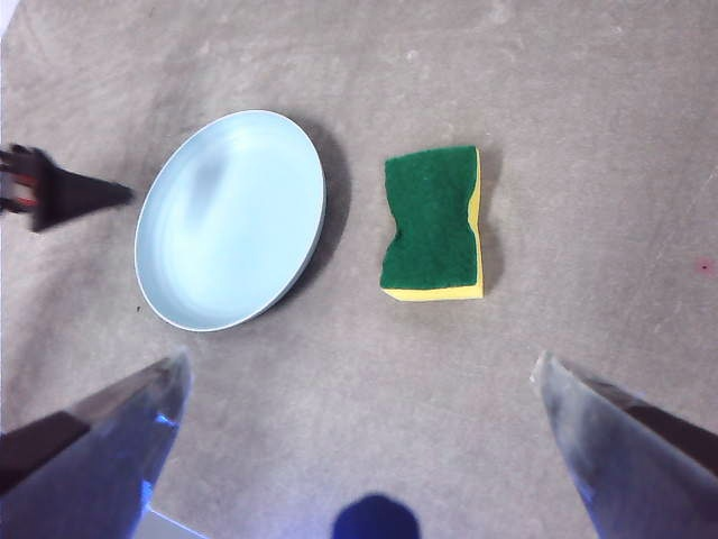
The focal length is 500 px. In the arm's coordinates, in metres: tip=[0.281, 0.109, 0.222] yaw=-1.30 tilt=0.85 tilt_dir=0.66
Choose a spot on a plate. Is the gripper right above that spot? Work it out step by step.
Plate: pixel (232, 213)
Where the gripper would land: (503, 434)
Error right in the image ≈ -0.221 m
Error up in the image ≈ 0.197 m
Image right, in the arm's axes = (cos(yaw), sin(yaw)) = (cos(-1.30), sin(-1.30)) = (0.267, -0.964)
Image up, in the arm's axes = (-sin(yaw), cos(yaw)) = (0.964, 0.267)
Move = error right × image right + error up × image up = -0.221 × (0.267, -0.964) + 0.197 × (0.964, 0.267) = (0.131, 0.266) m
New position = tip + move = (0.281, 0.109) + (0.131, 0.266) = (0.412, 0.375) m
Length of the move = √(0.131² + 0.266²) = 0.297 m
Lined up (within 0.02 m)? 0.297 ≥ 0.02, so no
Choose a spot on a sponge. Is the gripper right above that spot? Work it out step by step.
Sponge: pixel (432, 261)
Where the gripper would land: (503, 434)
Error right in the image ≈ -0.029 m
Error up in the image ≈ 0.107 m
Image right, in the arm's axes = (cos(yaw), sin(yaw)) = (cos(-1.30), sin(-1.30)) = (0.267, -0.964)
Image up, in the arm's axes = (-sin(yaw), cos(yaw)) = (0.964, 0.267)
Move = error right × image right + error up × image up = -0.029 × (0.267, -0.964) + 0.107 × (0.964, 0.267) = (0.095, 0.057) m
New position = tip + move = (0.281, 0.109) + (0.095, 0.057) = (0.376, 0.166) m
Length of the move = √(0.095² + 0.057²) = 0.111 m
Lined up (within 0.02 m)? 0.111 ≥ 0.02, so no
